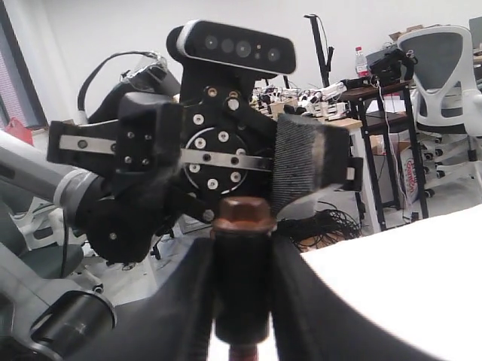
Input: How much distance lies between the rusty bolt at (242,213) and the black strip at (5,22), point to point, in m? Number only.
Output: 4.73
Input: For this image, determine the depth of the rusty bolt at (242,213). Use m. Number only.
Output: 0.11
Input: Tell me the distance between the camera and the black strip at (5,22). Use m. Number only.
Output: 3.86
